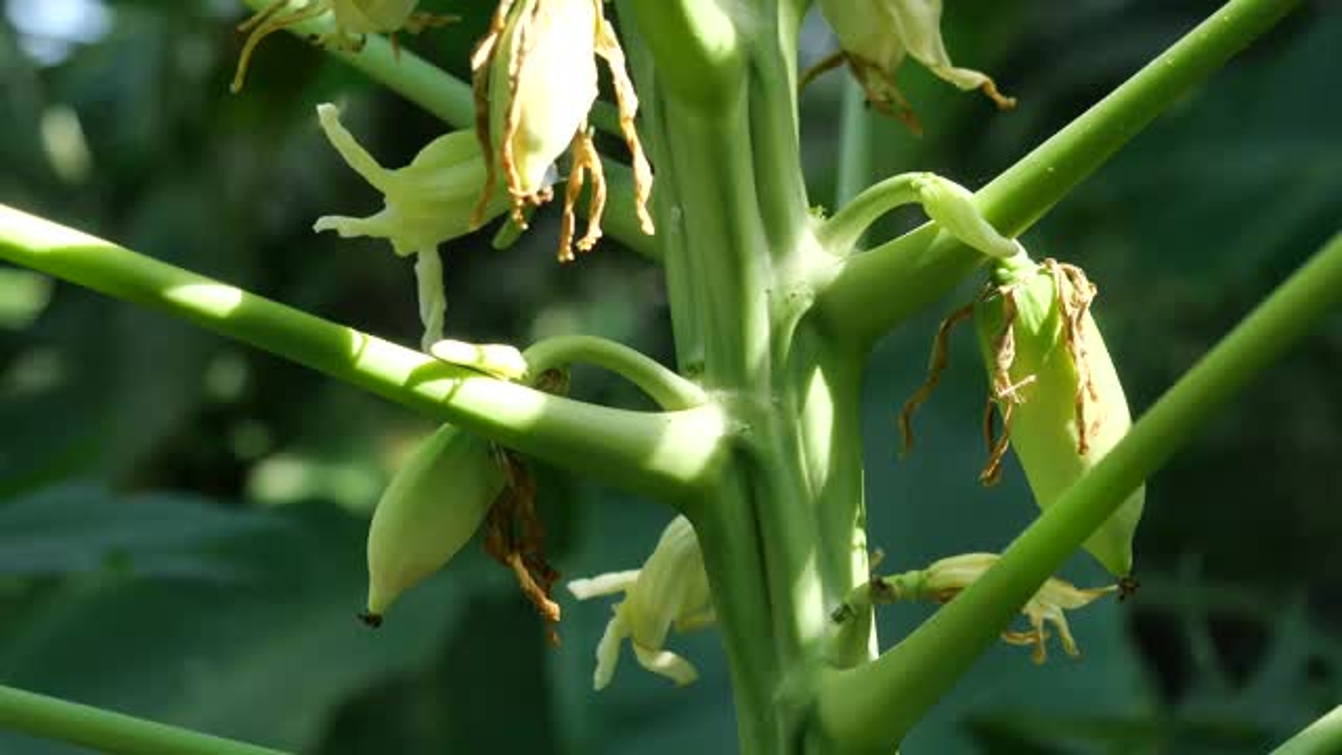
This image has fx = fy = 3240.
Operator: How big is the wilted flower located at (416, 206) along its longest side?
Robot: 5.1 cm
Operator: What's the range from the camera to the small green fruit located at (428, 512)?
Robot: 64.5 cm
